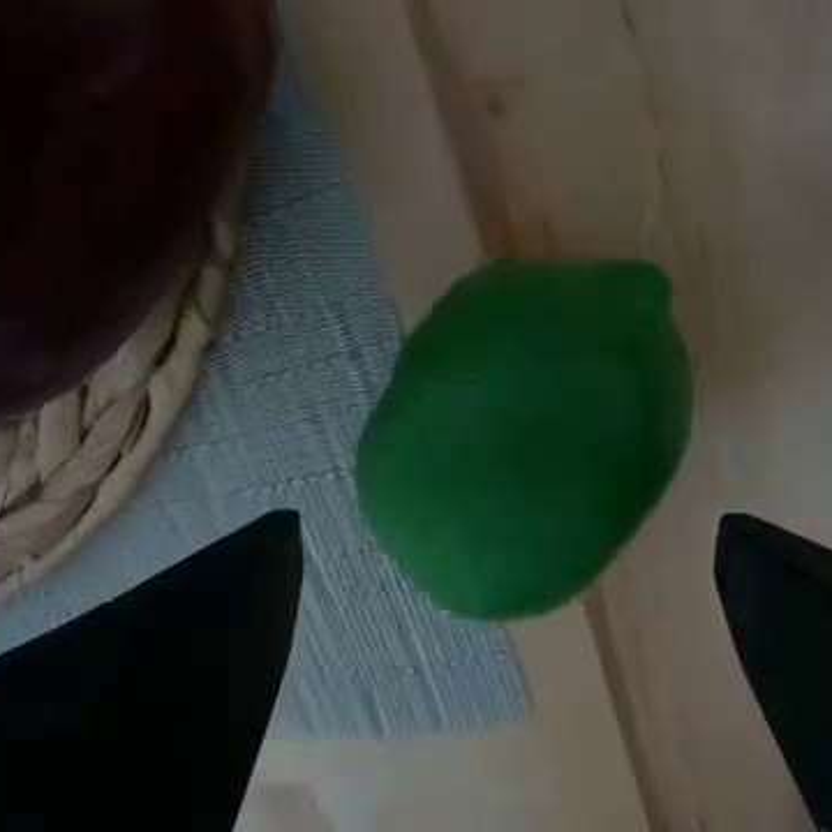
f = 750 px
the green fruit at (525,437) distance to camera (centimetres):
11.1
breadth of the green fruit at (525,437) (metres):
0.047
